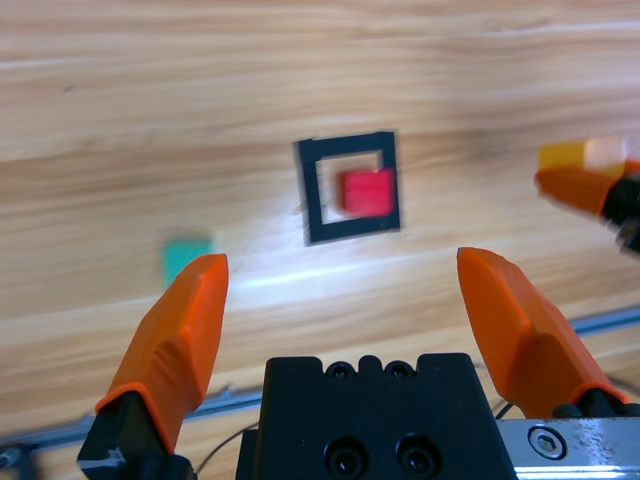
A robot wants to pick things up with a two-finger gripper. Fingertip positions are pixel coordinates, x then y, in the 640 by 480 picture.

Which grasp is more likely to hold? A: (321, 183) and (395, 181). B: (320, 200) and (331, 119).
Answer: A

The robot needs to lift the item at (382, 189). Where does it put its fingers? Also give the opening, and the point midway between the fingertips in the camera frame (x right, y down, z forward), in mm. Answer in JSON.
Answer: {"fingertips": [[359, 159], [363, 223]], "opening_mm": 63, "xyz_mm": [41, -50, 385]}

